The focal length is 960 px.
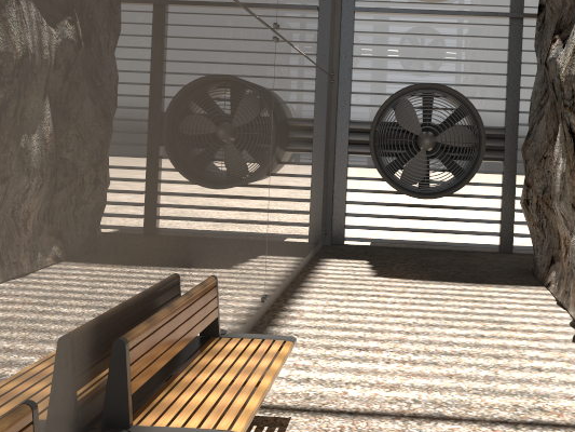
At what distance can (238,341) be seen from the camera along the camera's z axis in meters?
5.59

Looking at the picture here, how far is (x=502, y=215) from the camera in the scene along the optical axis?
1430 centimetres

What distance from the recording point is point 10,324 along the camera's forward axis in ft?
10.2

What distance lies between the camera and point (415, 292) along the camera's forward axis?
408 inches

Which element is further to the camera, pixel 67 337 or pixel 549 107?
pixel 549 107

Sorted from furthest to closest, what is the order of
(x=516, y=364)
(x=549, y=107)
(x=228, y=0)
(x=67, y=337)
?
1. (x=549, y=107)
2. (x=516, y=364)
3. (x=228, y=0)
4. (x=67, y=337)

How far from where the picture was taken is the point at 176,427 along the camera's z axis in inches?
156

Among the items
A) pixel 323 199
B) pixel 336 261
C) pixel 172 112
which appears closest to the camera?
pixel 172 112

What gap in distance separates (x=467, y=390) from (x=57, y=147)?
3.83m

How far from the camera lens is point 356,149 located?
1451cm

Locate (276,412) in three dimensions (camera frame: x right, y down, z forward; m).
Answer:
(-0.06, 1.15, 5.77)

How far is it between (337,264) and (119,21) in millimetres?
8657

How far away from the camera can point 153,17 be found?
450cm

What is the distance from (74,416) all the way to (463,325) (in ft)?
17.5

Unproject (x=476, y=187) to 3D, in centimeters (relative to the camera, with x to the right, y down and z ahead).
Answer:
(288, -43, 1445)

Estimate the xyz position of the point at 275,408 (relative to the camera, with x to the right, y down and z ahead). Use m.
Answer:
(-0.07, 1.14, 5.83)

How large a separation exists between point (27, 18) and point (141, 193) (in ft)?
5.00

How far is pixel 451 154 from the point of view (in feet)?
43.7

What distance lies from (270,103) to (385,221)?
6.71 metres

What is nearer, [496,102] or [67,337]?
[67,337]

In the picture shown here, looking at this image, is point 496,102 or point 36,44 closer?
point 36,44

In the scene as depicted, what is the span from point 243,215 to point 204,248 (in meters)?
1.33

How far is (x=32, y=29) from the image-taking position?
3.12 meters
